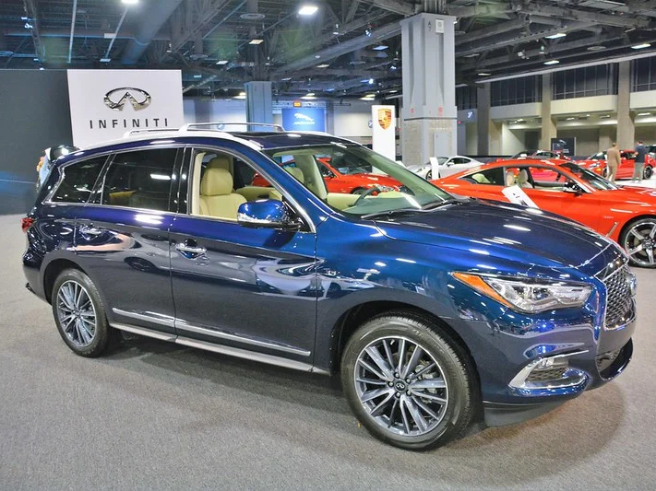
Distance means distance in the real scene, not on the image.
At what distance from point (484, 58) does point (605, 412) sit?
32.9 m

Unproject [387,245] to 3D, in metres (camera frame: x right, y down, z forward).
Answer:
(0.32, 0.00, 3.23)

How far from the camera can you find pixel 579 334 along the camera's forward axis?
9.71 feet

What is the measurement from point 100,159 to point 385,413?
2.96m

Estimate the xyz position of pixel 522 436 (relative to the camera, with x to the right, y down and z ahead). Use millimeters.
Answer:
(1094, 1073, 3446)

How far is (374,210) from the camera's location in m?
3.77

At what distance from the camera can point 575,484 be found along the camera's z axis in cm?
293

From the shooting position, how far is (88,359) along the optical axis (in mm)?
4949

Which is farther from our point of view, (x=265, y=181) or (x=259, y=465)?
(x=265, y=181)

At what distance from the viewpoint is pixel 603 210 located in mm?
7891

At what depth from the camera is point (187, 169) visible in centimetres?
417

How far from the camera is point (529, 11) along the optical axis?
64.6ft

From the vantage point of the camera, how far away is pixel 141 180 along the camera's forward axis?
4.42 metres

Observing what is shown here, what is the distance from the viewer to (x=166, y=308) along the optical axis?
13.7ft

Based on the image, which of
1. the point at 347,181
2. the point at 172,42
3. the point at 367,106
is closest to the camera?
the point at 347,181

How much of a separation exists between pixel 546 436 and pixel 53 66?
33614mm

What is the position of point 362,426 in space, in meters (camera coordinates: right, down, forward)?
(0.20, 1.05, 3.58)

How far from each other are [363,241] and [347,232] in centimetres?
12

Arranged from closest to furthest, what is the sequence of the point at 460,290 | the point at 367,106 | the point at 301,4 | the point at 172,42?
the point at 460,290 → the point at 301,4 → the point at 172,42 → the point at 367,106

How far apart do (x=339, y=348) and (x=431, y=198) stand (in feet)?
4.34

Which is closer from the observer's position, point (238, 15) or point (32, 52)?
point (238, 15)

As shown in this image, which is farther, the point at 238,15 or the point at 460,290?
the point at 238,15

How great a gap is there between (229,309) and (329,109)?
49.4m
